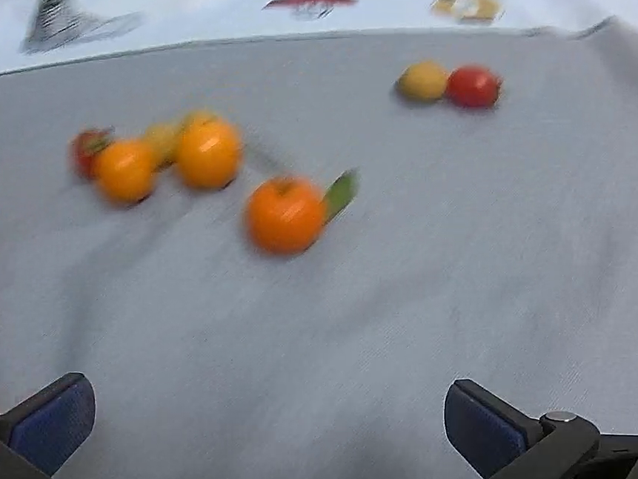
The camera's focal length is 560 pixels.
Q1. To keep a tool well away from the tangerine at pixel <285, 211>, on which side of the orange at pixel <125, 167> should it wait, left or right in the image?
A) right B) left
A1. B

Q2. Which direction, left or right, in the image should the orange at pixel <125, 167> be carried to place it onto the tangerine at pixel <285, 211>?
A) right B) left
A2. A

